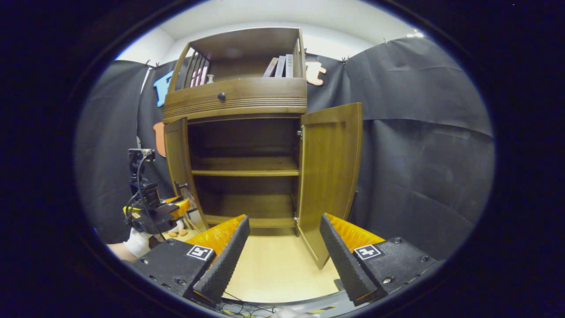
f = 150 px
- Tell me the distance from the viewpoint to the shelf at (245, 165).
- ~57.7 cm
- Distance between pixel (245, 196) and the wooden shoe cabinet at (233, 95) please
- ~66.5 cm
- What's the depth to the wooden shoe cabinet at (233, 95)?
- ~39.7 cm
- Compute the depth of pixel (240, 199) in camera coordinates.
- ~79.9 cm
- Compute the depth of pixel (264, 104) in camera coordinates.
- ~41.4 cm
- Give me the range from the camera to pixel (245, 196).
- ~83.5 cm
- Please compare pixel (201, 251) and pixel (303, 119) and say which is nearer to the camera.
- pixel (201, 251)
